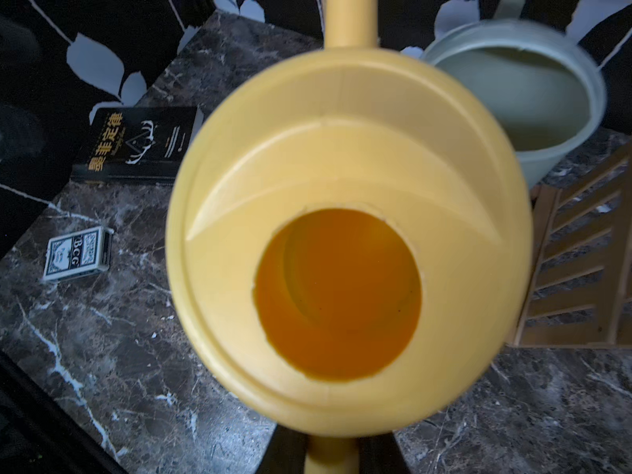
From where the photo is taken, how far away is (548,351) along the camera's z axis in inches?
11.90

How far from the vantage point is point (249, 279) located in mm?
62

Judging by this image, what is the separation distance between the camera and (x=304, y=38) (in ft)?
1.78

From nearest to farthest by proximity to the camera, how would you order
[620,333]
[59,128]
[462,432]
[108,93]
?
1. [620,333]
2. [462,432]
3. [59,128]
4. [108,93]

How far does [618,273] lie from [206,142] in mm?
298

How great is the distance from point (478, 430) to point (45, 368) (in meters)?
0.55

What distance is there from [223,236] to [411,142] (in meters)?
0.05

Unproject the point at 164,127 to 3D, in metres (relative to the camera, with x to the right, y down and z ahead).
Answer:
(-0.270, -0.181, 0.494)

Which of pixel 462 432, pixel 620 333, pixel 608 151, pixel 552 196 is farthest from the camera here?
pixel 608 151

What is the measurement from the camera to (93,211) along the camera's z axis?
476mm

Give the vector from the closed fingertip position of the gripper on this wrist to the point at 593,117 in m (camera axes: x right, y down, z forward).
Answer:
(0.178, -0.126, 0.073)

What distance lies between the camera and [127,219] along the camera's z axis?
1.506 ft

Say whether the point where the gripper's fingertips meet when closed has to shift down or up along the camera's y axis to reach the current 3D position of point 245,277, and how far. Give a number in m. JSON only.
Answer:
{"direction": "up", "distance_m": 0.044}

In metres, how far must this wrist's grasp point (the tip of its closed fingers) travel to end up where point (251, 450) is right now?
0.30

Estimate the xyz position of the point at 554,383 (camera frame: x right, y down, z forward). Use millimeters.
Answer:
(279, 159, 291)

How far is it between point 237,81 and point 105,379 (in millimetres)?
507

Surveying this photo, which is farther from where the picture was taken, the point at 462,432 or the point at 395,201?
the point at 462,432

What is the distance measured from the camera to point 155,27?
56.0cm

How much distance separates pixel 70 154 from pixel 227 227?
642mm

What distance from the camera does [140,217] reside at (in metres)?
0.46

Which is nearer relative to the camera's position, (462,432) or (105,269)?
(462,432)

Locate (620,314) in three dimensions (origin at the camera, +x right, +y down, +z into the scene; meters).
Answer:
(0.228, 0.054, 0.185)

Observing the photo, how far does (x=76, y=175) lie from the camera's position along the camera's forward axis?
0.49m

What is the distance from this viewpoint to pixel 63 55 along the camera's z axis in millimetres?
470

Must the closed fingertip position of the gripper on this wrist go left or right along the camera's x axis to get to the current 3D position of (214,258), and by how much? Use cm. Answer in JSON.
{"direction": "left", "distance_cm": 2.9}

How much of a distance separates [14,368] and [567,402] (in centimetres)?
73.0

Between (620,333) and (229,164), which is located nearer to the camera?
(229,164)
